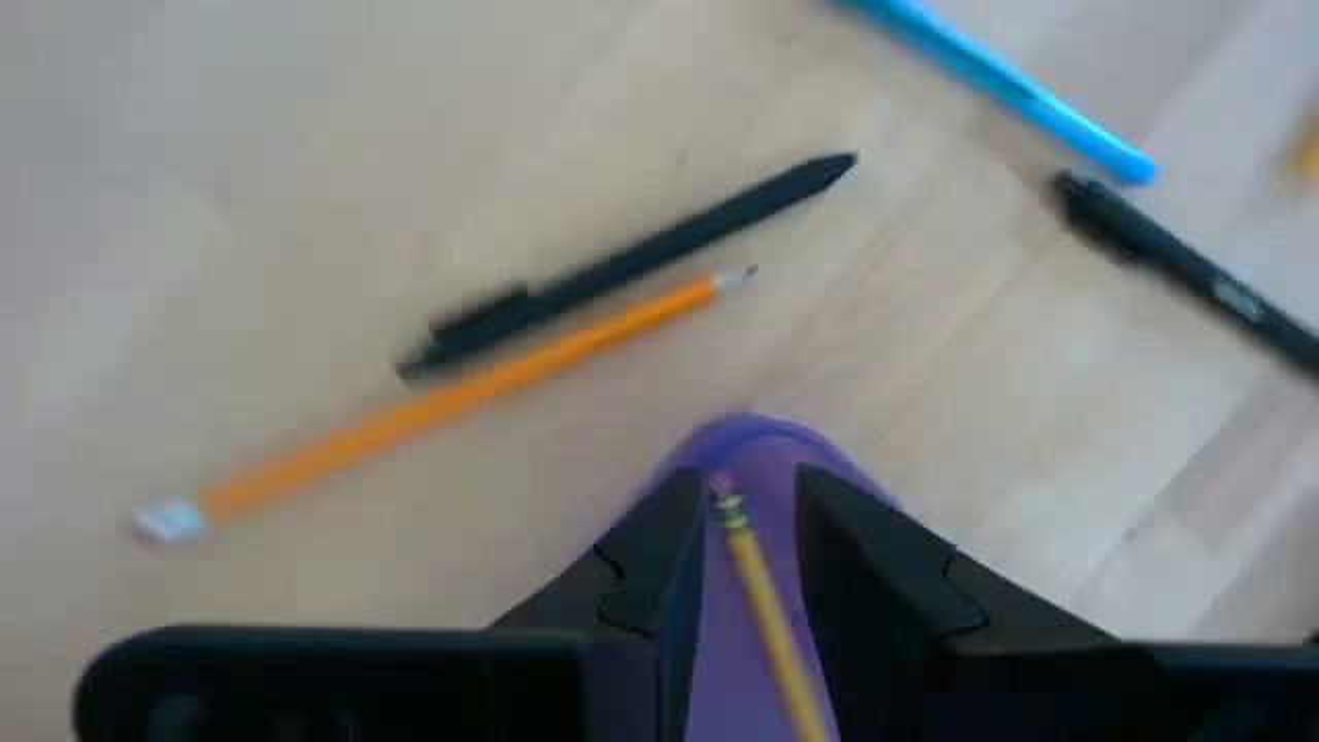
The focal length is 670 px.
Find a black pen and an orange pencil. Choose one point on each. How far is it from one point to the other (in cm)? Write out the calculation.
Black pen: pixel (627, 262), depth: about 19.1 cm
Orange pencil: pixel (446, 402), depth: about 19.0 cm
Gap in the image plane: about 6.5 cm
Depth gap = 19.1 - 19.0 = 0.1 cm
Total distance = sqrt(gap in the image plane^2 + depth gap^2) = sqrt(6.5^2 + 0.1^2) = 6.5 cm
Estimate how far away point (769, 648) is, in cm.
21.5
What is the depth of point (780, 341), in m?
0.205
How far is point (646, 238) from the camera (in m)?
0.193
